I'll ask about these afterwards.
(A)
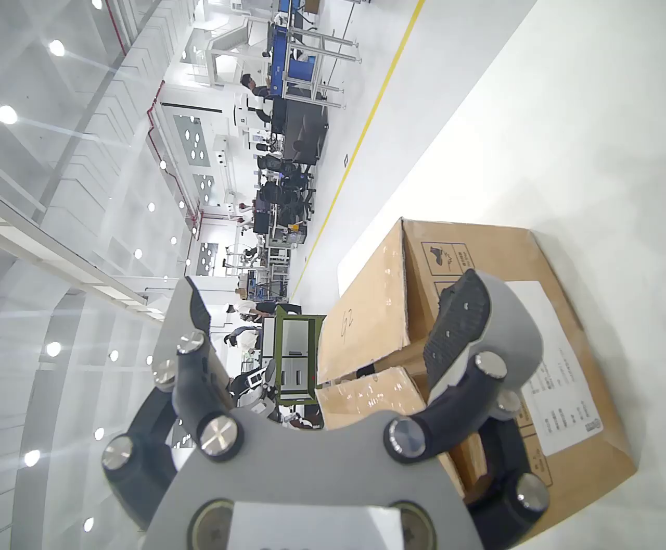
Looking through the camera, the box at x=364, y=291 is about 11 inches away.
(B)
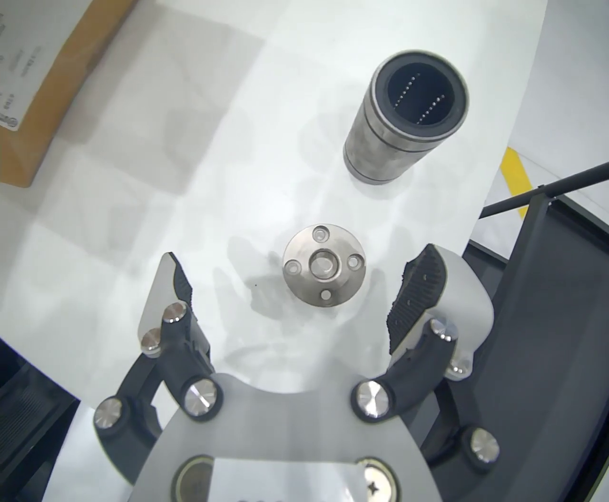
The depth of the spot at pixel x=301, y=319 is 7 inches.
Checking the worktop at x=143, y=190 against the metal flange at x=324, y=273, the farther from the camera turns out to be the worktop.
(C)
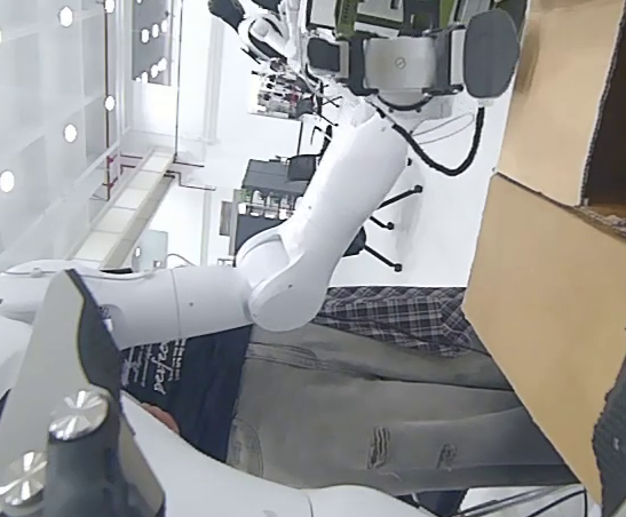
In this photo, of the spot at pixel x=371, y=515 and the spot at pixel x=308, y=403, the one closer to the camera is the spot at pixel x=371, y=515.
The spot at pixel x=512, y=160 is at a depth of 14 inches.
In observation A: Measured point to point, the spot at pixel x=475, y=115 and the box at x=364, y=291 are 12 inches apart.
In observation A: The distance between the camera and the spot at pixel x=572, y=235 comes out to 9 inches.
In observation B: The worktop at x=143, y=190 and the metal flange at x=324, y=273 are 6 inches apart.
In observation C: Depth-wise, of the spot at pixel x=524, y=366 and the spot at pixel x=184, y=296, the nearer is the spot at pixel x=524, y=366.
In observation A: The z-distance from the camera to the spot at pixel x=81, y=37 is 129 inches.
